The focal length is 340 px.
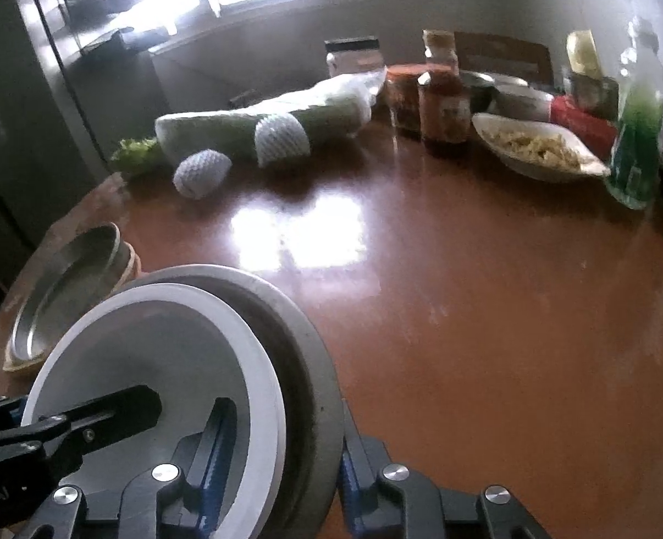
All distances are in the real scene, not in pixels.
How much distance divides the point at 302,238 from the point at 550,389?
0.216m

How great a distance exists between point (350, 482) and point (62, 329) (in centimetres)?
25.1

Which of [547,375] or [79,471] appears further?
[547,375]

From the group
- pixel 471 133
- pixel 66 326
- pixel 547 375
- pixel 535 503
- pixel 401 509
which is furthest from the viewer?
pixel 471 133

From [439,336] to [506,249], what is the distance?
0.107 meters

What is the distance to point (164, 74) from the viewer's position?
1147mm

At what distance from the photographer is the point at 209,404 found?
11.9cm

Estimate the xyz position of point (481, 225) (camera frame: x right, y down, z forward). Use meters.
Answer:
(0.130, -0.041, 0.272)

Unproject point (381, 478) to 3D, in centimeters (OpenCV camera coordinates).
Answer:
(1.4, 5.0, 7.0)

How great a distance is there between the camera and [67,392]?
99 mm

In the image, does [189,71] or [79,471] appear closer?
[79,471]

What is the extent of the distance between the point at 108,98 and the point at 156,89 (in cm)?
34.5

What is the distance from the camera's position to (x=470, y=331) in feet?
0.634

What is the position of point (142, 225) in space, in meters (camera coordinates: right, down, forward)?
(-0.222, -0.059, 0.358)

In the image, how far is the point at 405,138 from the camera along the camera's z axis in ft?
1.416

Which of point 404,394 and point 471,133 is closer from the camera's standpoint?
point 404,394

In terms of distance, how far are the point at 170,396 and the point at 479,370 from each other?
0.524ft

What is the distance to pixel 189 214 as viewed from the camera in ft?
1.155

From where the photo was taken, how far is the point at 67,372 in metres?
0.100

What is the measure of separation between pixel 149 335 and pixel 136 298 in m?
0.017

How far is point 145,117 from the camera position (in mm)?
1051

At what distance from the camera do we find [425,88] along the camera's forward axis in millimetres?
339

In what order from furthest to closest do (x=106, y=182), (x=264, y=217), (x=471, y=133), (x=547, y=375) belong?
1. (x=106, y=182)
2. (x=471, y=133)
3. (x=264, y=217)
4. (x=547, y=375)
